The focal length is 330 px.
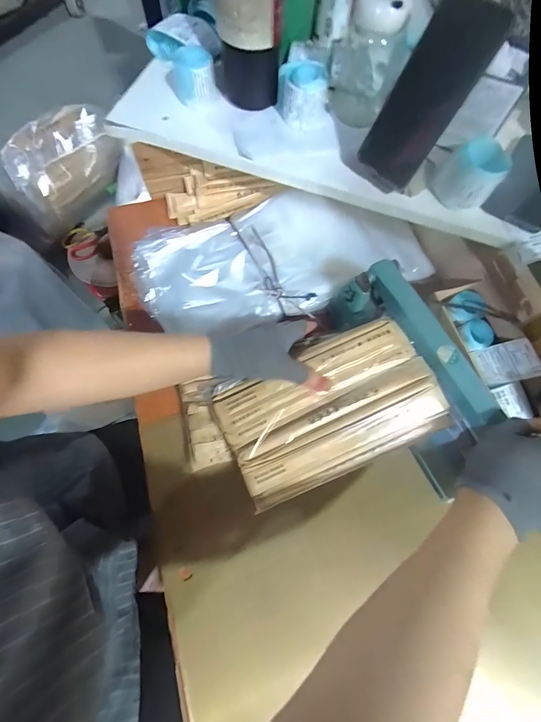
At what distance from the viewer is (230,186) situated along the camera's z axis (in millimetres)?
543

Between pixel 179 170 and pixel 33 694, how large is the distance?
1.997 feet

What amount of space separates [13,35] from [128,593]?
2.171 metres

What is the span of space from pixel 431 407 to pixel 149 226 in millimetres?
506

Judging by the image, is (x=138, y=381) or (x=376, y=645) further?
(x=138, y=381)

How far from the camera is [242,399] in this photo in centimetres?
36.8

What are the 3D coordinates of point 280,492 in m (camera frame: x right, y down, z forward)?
(0.011, 0.144, 0.360)

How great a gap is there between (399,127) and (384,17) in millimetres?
112

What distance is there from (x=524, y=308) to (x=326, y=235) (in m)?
0.283

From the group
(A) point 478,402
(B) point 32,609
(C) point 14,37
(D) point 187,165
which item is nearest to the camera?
(B) point 32,609

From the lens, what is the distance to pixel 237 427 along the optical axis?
360mm

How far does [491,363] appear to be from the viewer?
16.57 inches

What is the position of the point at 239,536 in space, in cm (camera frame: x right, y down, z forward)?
(-3.7, 20.6, 38.7)

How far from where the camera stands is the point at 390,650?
0.213m

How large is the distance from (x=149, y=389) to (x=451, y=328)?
38.0 cm

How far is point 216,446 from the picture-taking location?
1.284 ft

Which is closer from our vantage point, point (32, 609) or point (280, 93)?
point (32, 609)

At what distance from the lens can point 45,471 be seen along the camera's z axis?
1.332ft

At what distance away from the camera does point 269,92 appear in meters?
0.481

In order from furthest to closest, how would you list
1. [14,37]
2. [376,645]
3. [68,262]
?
[14,37] > [68,262] > [376,645]

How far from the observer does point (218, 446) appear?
0.392m

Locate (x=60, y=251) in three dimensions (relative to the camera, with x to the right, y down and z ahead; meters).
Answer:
(-0.639, -0.333, 0.998)

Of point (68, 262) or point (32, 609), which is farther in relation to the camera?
point (68, 262)
